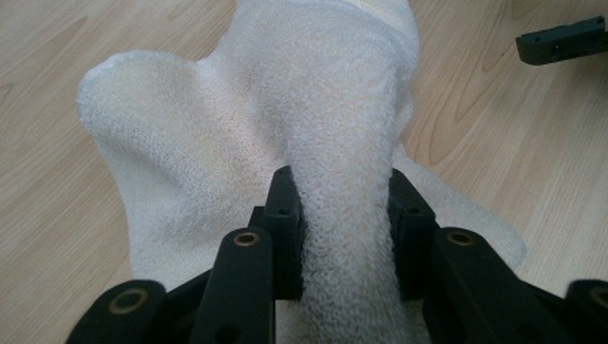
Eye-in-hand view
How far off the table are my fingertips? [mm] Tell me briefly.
The fingertips are 87 mm off the table.

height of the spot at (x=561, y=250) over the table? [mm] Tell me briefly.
Measured up from the table, the spot at (x=561, y=250) is at 0 mm.

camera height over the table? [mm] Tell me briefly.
The lens's height over the table is 198 mm.

